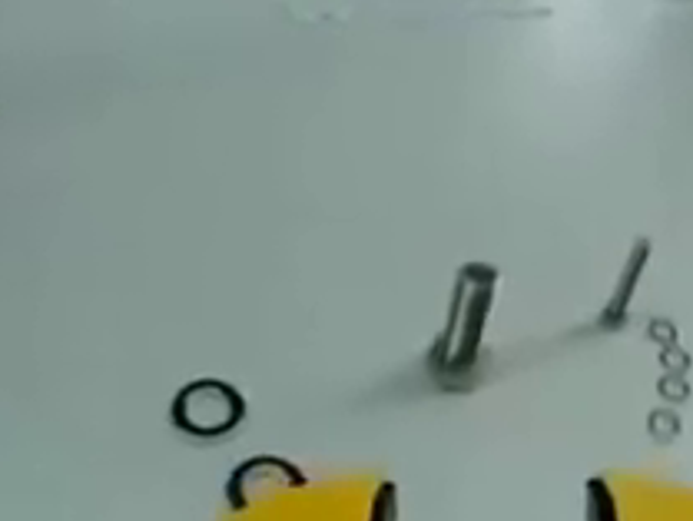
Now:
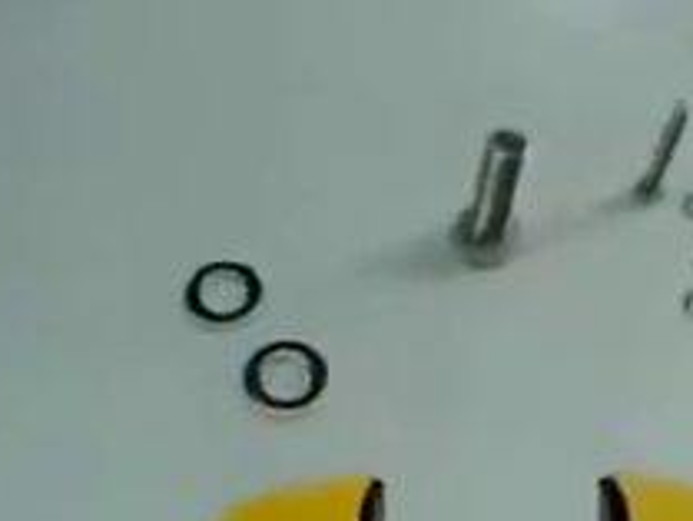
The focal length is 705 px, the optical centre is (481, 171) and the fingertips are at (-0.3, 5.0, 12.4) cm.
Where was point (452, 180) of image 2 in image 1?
[425, 310]
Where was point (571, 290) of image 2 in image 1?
[541, 412]
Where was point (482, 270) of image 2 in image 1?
[455, 394]
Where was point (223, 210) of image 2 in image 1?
[207, 330]
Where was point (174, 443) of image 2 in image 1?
out of view
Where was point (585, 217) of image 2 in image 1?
[553, 343]
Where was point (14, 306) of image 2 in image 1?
[2, 408]
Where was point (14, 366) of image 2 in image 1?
[1, 465]
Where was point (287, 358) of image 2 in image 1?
[268, 472]
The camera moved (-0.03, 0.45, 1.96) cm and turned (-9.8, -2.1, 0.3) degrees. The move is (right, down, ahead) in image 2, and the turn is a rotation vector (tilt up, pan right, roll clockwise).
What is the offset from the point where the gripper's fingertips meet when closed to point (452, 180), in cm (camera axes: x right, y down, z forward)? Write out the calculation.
Match in image 1: (425, 310)
Lens distortion: small
With the camera's turn undone = (425, 310) rotated by (9.8, 2.1, -0.3) degrees = (452, 188)
Parallax in y = 188 - 180 = 8 px, too small to triangulate
Depth ≈ 36.9 cm
Right of the camera = (x - centre x) * depth / focal length = (452 - 481) * 36.9 / 705 = -1.5 cm
Down from the camera = (y - centre y) * depth / focal length = (180 - 171) * 36.9 / 705 = 0.5 cm
From the fingertips = (right, down, depth) - fingertips = (-1.5, 0.5, 36.9) - (-0.3, 5.0, 12.4) = (-1.2, -4.5, 24.5) cm
Between the fingers? no
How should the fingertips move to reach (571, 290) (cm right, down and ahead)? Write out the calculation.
Match in image 1: (541, 412)
Lens distortion: small
With the camera's turn undone = (541, 412) rotated by (9.8, 2.1, -0.3) degrees = (565, 284)
Parallax in x = 565 - 571 = -6 px, too small to triangulate
Depth ≈ 33.0 cm
Right of the camera = (x - centre x) * depth / focal length = (571 - 481) * 33.0 / 705 = 4.2 cm
Down from the camera = (y - centre y) * depth / focal length = (290 - 171) * 33.0 / 705 = 5.6 cm
From the fingertips = (right, down, depth) - fingertips = (4.2, 5.6, 33.0) - (-0.3, 5.0, 12.4) = (4.5, 0.6, 20.6) cm
Between the fingers? no
